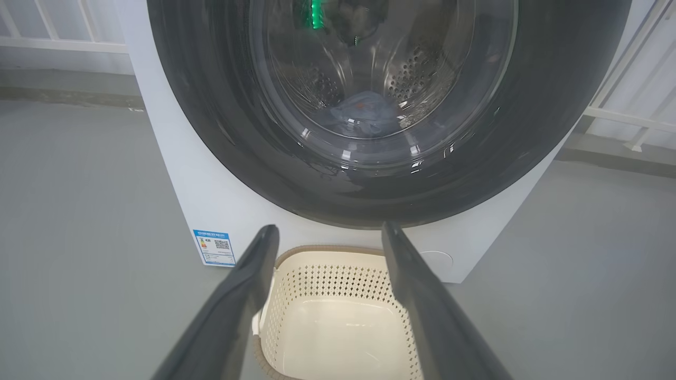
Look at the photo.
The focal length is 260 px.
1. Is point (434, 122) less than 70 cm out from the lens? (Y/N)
Y.
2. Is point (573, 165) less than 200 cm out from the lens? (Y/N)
Y.
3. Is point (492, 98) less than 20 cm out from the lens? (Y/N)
N.
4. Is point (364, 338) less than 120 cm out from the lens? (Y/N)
Y.
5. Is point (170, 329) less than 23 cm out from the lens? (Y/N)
N.
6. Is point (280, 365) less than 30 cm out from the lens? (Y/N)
N.
